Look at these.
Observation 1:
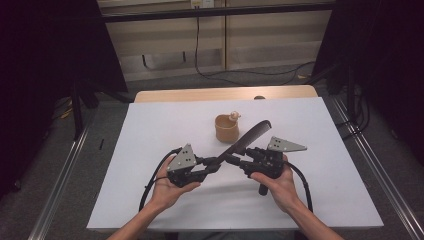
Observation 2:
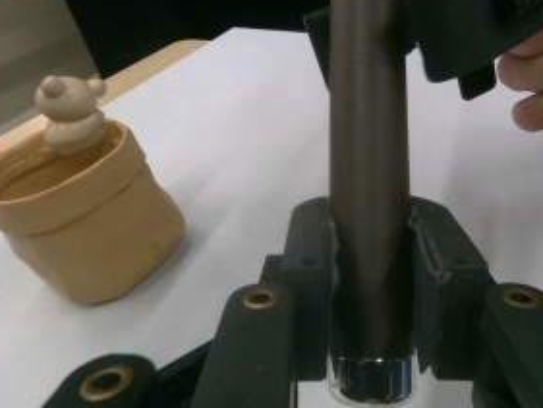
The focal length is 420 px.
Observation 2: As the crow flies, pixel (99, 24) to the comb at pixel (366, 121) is 1.429m.
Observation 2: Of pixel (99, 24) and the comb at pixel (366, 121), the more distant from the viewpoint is pixel (99, 24).
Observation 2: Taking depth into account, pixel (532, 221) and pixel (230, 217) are 0.191m apart.
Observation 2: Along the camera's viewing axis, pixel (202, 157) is 0.349m out.
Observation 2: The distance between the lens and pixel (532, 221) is 0.237m.
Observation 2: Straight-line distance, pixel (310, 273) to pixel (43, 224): 0.174m.
